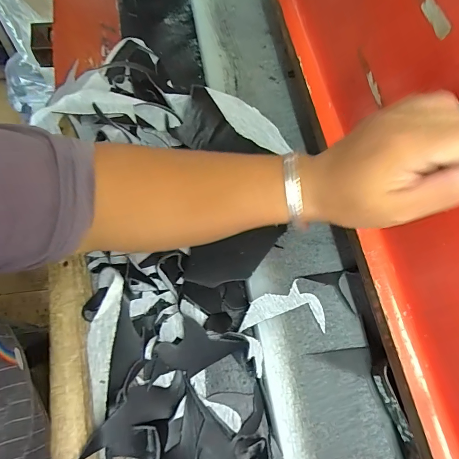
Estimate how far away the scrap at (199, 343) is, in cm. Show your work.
Edges: (153, 354), (246, 344)
True size ≈ 11.2 cm
Apparent size = √((246 − 153)² + (354 − 344)²) = 94 px
Focal length ≈ 360 px
Distance = focal length × true size / apparent size = 360 × 11.2 / 94 = 42.9 cm
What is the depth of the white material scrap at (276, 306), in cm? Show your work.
Edges: (239, 329), (325, 330)
True size ≈ 10.8 cm
Apparent size = √((325 − 239)² + (330 − 329)²) = 86 px
Distance = focal length × true size / apparent size = 360 × 10.8 / 86 = 45.2 cm
